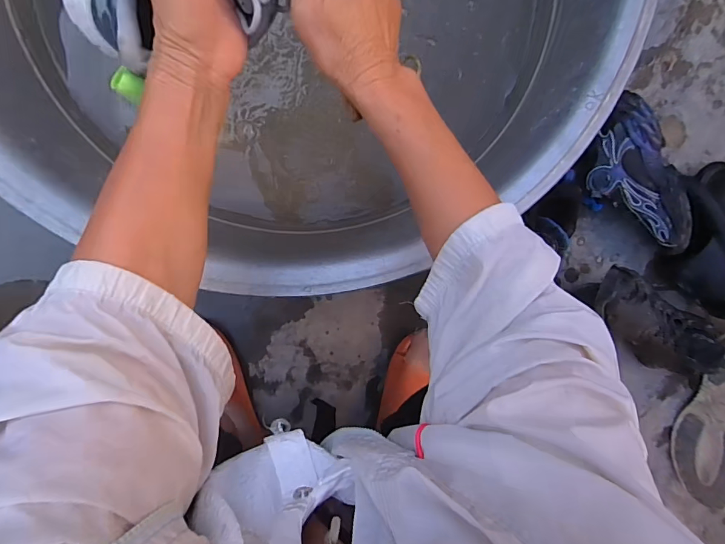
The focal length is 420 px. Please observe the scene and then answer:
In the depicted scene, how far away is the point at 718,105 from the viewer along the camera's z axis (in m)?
0.641

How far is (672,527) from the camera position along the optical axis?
0.178 m

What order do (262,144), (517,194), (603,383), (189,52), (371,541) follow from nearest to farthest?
(371,541), (603,383), (189,52), (517,194), (262,144)

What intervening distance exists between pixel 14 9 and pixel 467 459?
64.9 centimetres

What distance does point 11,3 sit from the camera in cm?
49.4

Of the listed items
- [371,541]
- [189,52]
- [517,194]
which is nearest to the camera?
[371,541]

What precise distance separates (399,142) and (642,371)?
2.371 feet

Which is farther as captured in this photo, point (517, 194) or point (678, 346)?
point (678, 346)

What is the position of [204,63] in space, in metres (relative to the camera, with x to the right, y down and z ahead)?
(-0.105, -0.140, 0.290)

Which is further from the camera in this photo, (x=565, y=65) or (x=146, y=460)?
(x=565, y=65)

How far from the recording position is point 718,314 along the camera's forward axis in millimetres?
677

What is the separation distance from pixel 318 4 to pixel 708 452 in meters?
0.875

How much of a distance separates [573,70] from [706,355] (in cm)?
46.0

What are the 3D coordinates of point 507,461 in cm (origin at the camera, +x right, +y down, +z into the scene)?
(7.3, 9.5, 20.8)

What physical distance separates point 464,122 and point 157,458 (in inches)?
19.99

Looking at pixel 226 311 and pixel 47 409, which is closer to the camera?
pixel 47 409

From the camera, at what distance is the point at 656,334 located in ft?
1.856

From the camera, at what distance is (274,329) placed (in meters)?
0.663

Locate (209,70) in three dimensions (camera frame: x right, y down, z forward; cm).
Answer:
(-10.3, -13.8, 29.5)

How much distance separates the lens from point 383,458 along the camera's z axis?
24.1 cm

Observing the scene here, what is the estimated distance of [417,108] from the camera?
0.299 m

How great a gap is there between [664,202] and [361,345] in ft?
1.616

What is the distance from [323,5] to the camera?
275mm
